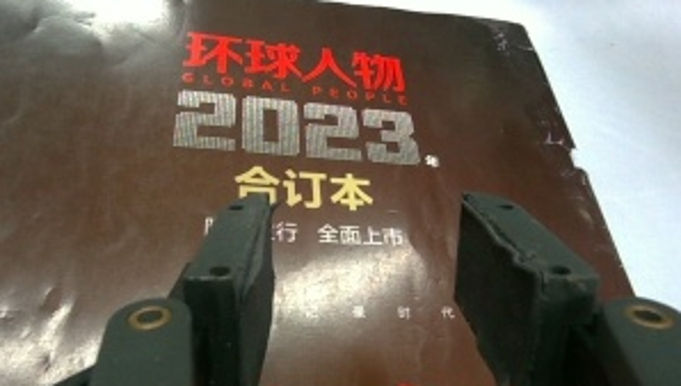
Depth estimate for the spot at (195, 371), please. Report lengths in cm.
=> 6.0 cm
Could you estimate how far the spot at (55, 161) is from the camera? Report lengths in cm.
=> 13.0 cm
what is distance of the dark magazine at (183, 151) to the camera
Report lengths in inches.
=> 5.6 in
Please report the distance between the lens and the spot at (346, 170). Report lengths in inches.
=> 6.0 in
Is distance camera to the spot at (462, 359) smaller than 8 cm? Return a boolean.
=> false
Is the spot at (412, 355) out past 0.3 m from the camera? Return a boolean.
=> false
